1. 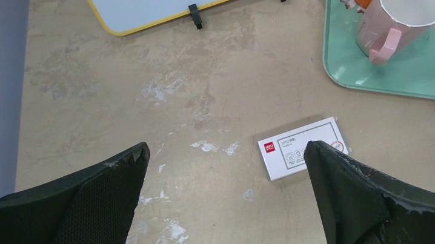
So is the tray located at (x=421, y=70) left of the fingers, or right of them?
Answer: right
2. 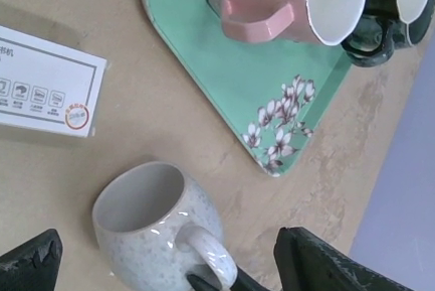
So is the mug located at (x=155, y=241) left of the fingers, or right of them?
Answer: left
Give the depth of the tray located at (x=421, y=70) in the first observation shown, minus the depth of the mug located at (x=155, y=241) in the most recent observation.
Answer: 10.4 cm
